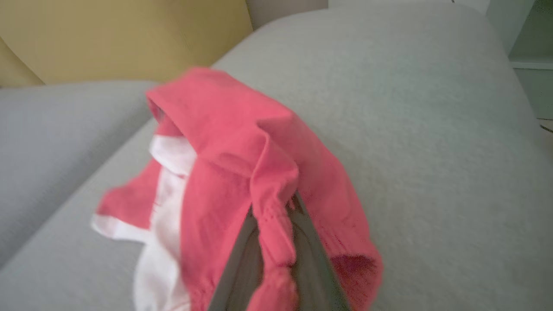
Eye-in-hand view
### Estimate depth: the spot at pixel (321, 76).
Relative to the camera, the spot at pixel (321, 76) sits at a depth of 26.7cm.

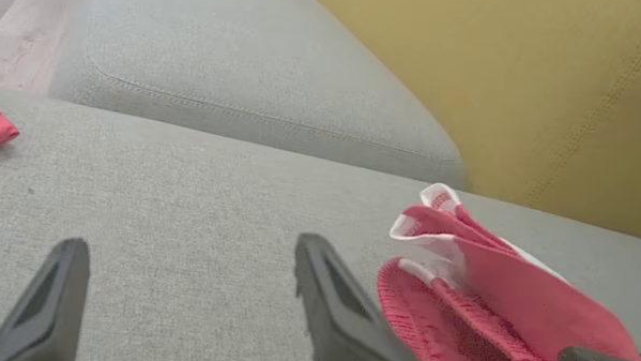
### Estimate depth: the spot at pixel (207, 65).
Relative to the camera, the spot at pixel (207, 65) sits at a depth of 64.0cm.

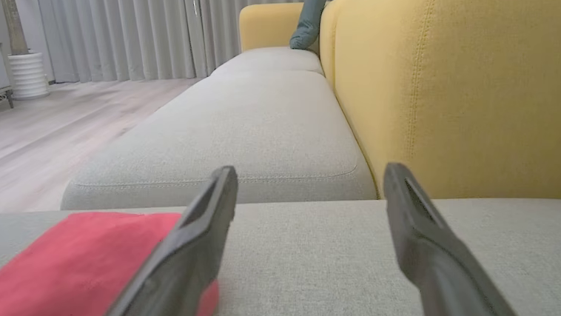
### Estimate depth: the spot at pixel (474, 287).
Relative to the camera, the spot at pixel (474, 287) sits at a depth of 6.6cm.

